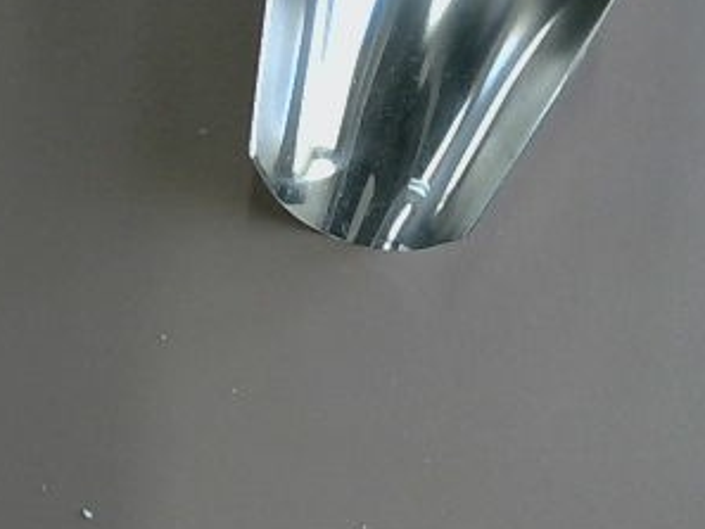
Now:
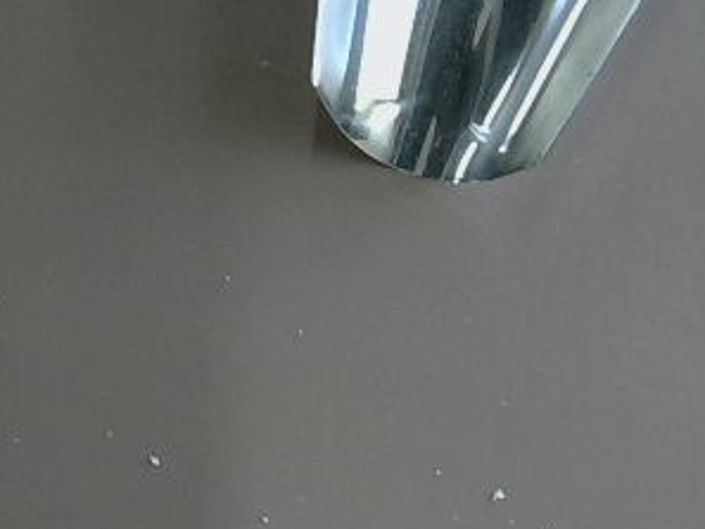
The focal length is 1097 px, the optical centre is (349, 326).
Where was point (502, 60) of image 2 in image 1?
[431, 136]
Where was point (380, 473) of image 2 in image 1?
[309, 527]
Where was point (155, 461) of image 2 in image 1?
[88, 515]
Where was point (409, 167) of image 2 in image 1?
[341, 234]
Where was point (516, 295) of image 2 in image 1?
[441, 357]
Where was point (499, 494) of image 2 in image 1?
out of view
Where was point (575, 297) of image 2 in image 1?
[497, 361]
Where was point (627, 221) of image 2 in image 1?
[547, 289]
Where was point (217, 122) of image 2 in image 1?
[156, 185]
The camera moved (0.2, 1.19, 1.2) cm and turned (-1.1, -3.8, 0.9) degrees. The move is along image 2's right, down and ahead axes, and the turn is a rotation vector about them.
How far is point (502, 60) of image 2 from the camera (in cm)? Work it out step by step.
Same point in image 1: (431, 136)
Lens distortion: small
With the camera's turn undone = (431, 136) rotated by (1.1, 3.8, -0.9) degrees = (502, 111)
Disparity in y = 111 - 60 = 51 px
Pixels from centre = 111 - 326 = -215 px
Depth = (focal length * move down - pixels from centre * move ahead) / disparity = (1097 * 1.19 - (-215) * 1.2) / 51 = (1305.43 - (-258)) / 51 = 1563.43 / 51 = 30.7 cm
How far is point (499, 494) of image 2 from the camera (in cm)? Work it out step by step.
Same point in image 1: out of view, so can't triangulate
Estimated depth ≈ 32.4 cm
